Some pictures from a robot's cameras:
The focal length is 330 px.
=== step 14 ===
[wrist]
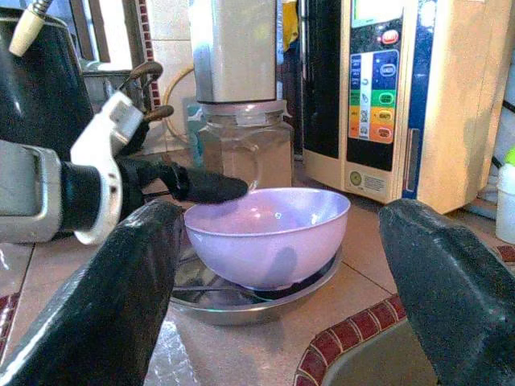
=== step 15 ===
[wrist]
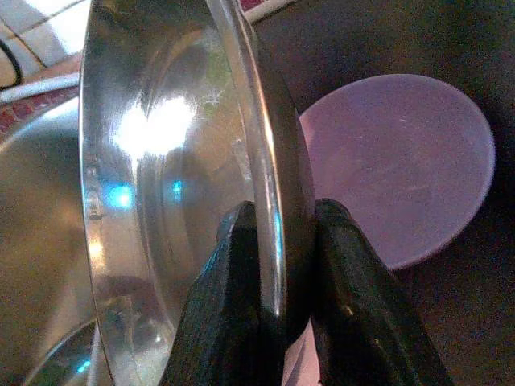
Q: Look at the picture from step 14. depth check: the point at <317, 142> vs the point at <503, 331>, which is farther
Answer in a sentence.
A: Between the point at <317, 142> and the point at <503, 331>, the more distant from the lens is the point at <317, 142>.
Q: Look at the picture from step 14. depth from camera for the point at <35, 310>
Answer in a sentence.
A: The range from the camera to the point at <35, 310> is 28.1 centimetres.
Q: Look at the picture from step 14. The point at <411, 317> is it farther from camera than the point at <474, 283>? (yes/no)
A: yes
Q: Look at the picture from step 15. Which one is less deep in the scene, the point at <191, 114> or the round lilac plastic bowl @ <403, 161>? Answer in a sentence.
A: In the comparison between the point at <191, 114> and the round lilac plastic bowl @ <403, 161>, the closer to the camera is the point at <191, 114>.
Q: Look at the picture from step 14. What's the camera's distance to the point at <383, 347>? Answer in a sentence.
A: The picture puts the point at <383, 347> at a depth of 24.6 centimetres.
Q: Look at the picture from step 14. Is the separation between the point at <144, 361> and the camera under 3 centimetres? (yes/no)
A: no
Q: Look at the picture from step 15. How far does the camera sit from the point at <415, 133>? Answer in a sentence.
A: Relative to the camera, the point at <415, 133> sits at a depth of 21.6 centimetres.
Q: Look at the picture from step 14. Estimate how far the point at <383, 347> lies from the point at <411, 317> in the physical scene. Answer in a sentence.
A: Taking depth into account, the point at <411, 317> and the point at <383, 347> are 19.5 centimetres apart.
